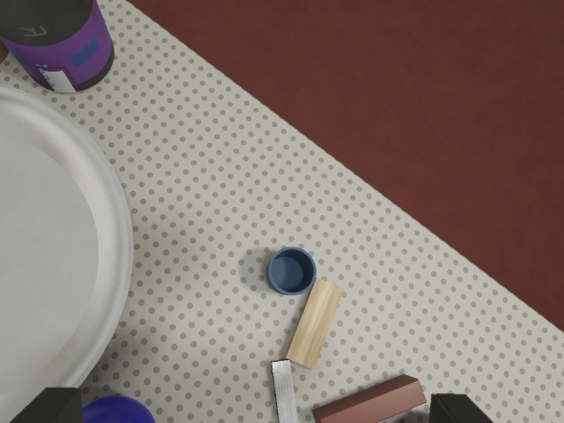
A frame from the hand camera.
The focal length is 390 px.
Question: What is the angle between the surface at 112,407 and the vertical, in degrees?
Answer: 26°

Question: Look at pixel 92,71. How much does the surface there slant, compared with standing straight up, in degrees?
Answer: 0°

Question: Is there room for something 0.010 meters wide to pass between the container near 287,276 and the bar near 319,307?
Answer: No

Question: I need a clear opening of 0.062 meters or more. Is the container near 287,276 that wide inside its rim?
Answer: No

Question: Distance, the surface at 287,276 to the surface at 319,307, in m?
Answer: 0.035 meters

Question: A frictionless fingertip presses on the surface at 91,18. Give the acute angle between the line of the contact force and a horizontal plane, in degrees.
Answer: 0°

